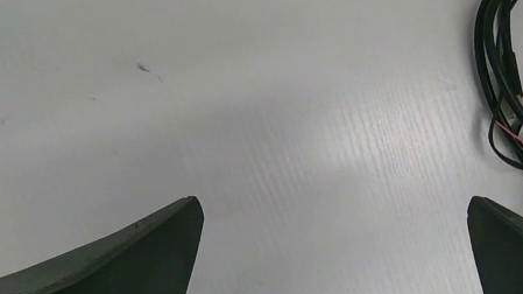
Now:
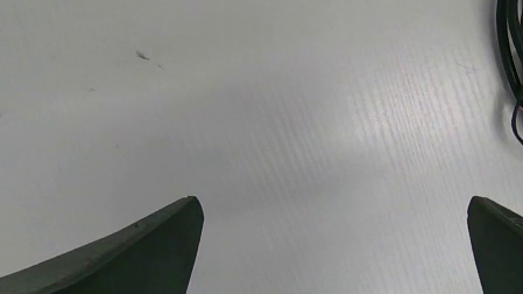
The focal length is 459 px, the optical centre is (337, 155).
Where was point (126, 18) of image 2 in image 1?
[127, 33]
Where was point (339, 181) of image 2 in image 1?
[327, 190]
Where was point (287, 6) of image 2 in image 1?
[280, 25]
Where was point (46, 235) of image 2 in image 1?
[41, 240]
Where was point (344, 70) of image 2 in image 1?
[333, 85]
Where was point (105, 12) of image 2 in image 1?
[107, 27]
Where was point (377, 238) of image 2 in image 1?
[363, 245]
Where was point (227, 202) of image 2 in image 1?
[220, 209]
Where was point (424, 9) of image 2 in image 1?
[408, 31]
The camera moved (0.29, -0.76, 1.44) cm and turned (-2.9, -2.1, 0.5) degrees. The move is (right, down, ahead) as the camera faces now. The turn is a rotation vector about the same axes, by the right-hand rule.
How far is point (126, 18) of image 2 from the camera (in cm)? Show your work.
Match in image 1: (127, 33)
Lens distortion: small
Corrected for the turn = (127, 33) rotated by (2.9, 2.1, -0.5) degrees = (143, 12)
Parallax in x = 143 - 126 = 17 px
Pixels from centre = 143 - 337 = -194 px
Depth = (focal length * move right - pixels from centre * move ahead) / parallax = (459 * 0.29 - (-194) * 1.44) / 17 = (133.11 - (-279.36)) / 17 = 412.47 / 17 = 24.3 cm
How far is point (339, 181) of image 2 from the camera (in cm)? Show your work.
Match in image 1: (327, 190)
Lens distortion: small
Corrected for the turn = (327, 190) rotated by (2.9, 2.1, -0.5) degrees = (344, 167)
Parallax in y = 167 - 181 = -14 px
Pixels from centre = 167 - 155 = 12 px
Depth = (focal length * move down - pixels from centre * move ahead) / parallax = (459 * (-0.76) - 12 * 1.44) / (-14) = (-348.84 - 17.28) / (-14) = -366.12 / (-14) = 26.2 cm
